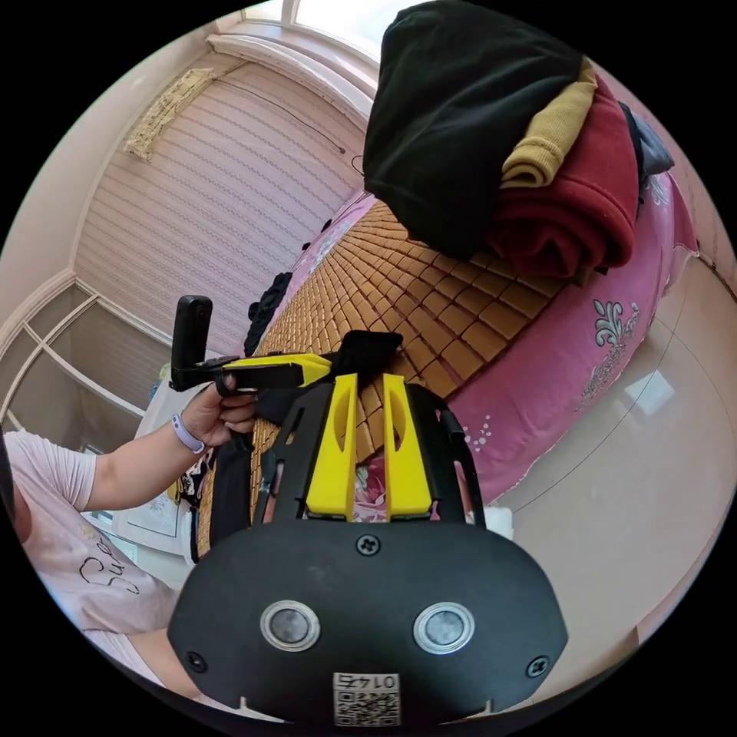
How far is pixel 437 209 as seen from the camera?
11.3 cm

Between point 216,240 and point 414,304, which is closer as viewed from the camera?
point 414,304

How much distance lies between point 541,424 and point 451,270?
0.679 feet

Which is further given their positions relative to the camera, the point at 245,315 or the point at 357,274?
the point at 245,315

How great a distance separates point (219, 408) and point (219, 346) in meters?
2.546

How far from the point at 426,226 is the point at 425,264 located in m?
0.182

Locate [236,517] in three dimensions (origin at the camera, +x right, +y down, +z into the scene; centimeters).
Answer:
(-33.1, 34.7, 40.9)

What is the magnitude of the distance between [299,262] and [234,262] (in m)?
0.843

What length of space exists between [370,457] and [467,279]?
8.99 inches

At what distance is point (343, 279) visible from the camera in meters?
0.538

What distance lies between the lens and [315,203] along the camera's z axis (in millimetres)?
1575

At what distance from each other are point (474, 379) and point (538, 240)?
0.395 ft

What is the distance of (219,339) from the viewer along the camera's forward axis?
2115mm

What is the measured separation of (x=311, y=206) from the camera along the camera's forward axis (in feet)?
5.216

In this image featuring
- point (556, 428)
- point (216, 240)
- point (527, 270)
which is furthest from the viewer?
point (216, 240)

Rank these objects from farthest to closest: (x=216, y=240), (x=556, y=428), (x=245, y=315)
(x=245, y=315) > (x=216, y=240) > (x=556, y=428)

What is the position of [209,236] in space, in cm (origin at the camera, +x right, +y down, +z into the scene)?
(-152.4, -135.0, 145.8)

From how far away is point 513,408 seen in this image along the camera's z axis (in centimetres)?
16.0

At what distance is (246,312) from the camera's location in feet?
6.783

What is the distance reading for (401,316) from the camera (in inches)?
11.26

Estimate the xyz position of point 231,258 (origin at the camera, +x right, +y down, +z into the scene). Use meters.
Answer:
(-1.354, -1.168, 1.675)

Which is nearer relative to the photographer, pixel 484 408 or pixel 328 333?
pixel 484 408

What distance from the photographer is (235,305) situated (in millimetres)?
1977
